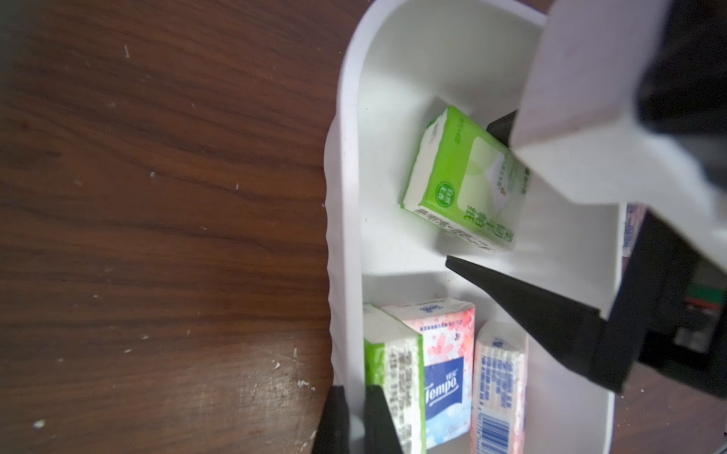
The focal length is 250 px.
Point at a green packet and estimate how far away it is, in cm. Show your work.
Pixel: (468, 180)
Edge pixels: (418, 152), (522, 205)
Size in pixels = sqrt((522 - 418)^2 + (205 - 152)^2) = 117 px
Actual size: about 6.8 cm
Distance from the camera = focal length * actual size / size in pixels = 250 * 6.8 / 117 = 14.5 cm
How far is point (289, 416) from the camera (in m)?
0.139
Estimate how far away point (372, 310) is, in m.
0.138
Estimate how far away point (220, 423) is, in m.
0.125
